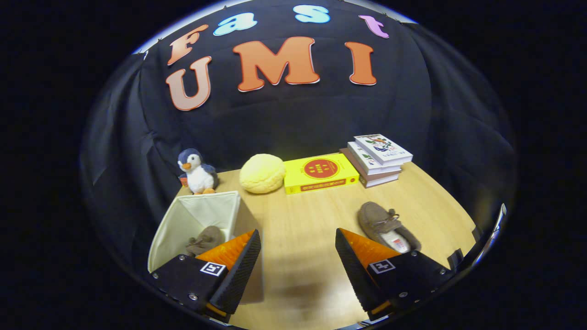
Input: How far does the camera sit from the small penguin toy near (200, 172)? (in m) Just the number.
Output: 0.501
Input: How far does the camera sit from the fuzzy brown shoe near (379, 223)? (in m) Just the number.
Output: 0.270
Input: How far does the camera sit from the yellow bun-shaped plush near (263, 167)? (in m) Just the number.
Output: 0.460
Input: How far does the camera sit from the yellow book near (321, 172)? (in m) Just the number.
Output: 0.526
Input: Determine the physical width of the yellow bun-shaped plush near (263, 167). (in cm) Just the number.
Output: 14.8
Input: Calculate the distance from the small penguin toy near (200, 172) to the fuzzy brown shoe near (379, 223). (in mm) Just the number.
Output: 614
